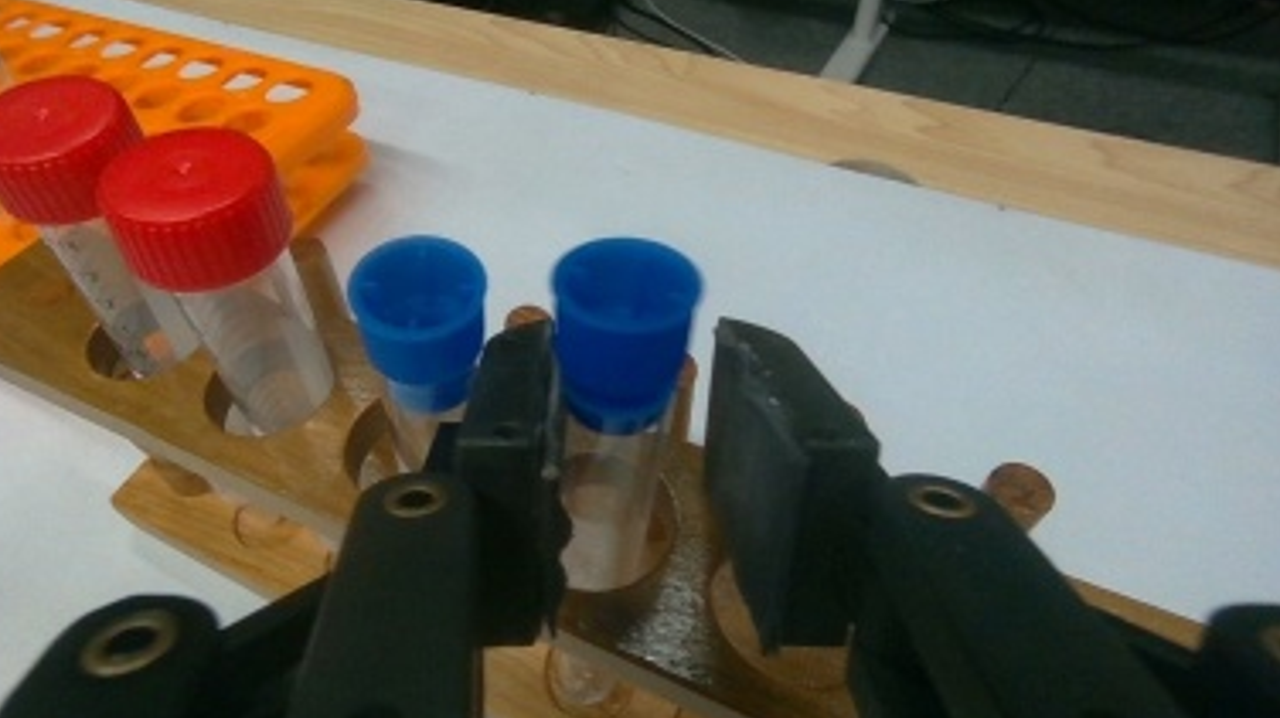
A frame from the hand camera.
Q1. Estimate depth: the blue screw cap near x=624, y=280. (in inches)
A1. The distance from the camera to the blue screw cap near x=624, y=280 is 2.9 in.

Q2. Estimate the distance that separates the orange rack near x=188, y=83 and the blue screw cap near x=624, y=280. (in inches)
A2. A string stretched from the orange rack near x=188, y=83 to the blue screw cap near x=624, y=280 would measure 10.3 in.

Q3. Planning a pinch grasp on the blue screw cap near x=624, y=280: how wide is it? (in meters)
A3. Side to side, the width of the blue screw cap near x=624, y=280 is about 0.013 m.

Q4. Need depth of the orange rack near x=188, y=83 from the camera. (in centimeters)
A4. Measured from the camera, the orange rack near x=188, y=83 is 27.3 cm away.

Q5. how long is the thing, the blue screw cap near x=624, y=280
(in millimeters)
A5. A ruler laid along the blue screw cap near x=624, y=280 would read about 20 mm.

